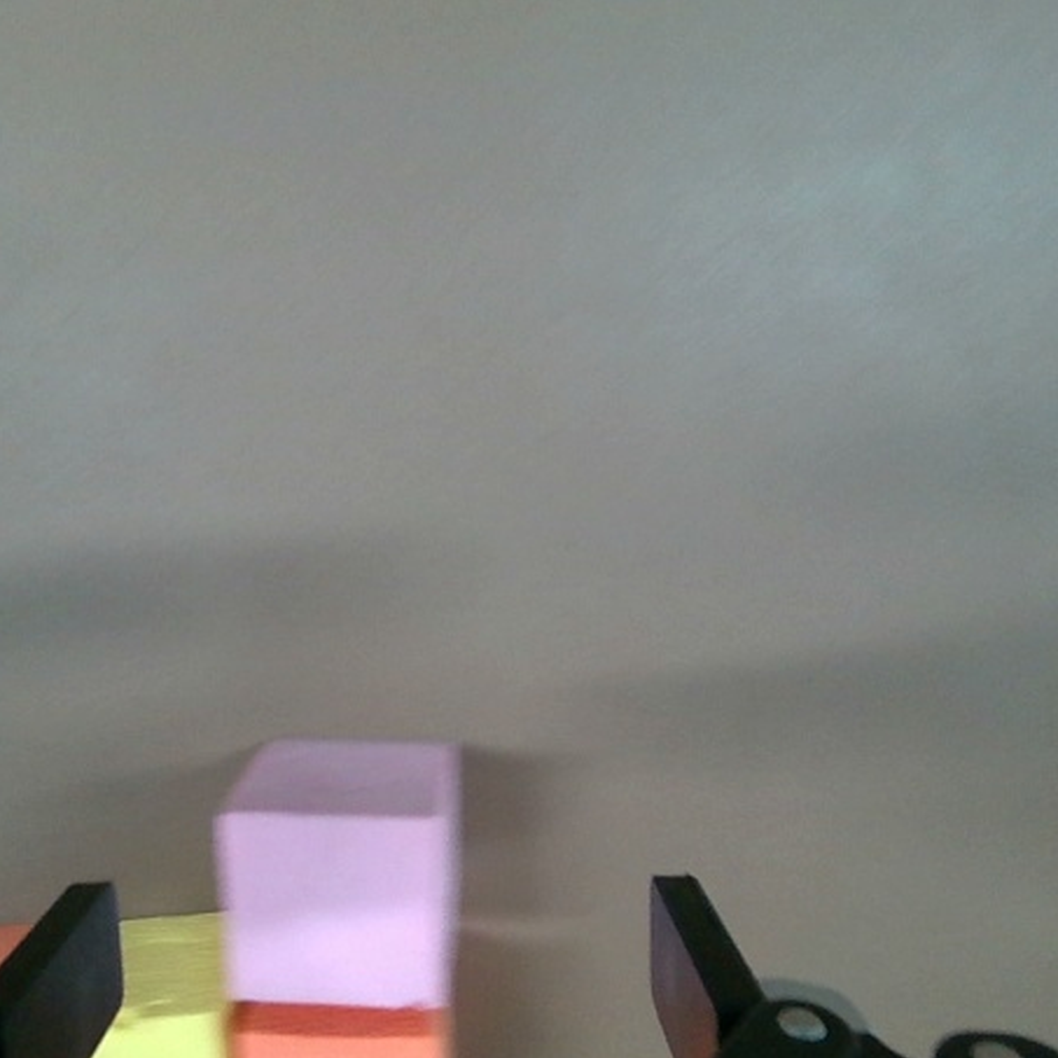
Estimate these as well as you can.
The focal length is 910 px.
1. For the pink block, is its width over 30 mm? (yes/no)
yes
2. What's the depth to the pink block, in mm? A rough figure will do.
250 mm or so.
